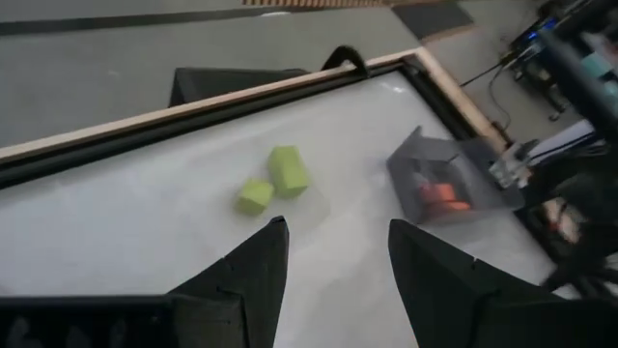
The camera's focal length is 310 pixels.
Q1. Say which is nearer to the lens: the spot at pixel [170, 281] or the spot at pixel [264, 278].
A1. The spot at pixel [264, 278].

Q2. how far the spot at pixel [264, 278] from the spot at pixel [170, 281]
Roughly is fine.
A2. 11 in.

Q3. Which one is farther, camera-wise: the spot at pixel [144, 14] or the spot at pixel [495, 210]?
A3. The spot at pixel [144, 14].

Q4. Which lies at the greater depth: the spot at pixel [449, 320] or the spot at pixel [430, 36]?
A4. The spot at pixel [430, 36].

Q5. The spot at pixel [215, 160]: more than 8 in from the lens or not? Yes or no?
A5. Yes.

